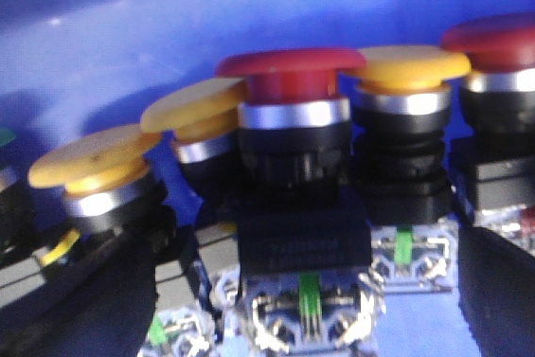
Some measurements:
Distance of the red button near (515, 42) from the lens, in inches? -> 4.8in.
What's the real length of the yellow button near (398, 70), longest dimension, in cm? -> 3.1cm.
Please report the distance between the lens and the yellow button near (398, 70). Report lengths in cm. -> 12.6cm.
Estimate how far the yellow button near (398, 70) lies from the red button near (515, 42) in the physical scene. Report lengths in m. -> 0.031m.
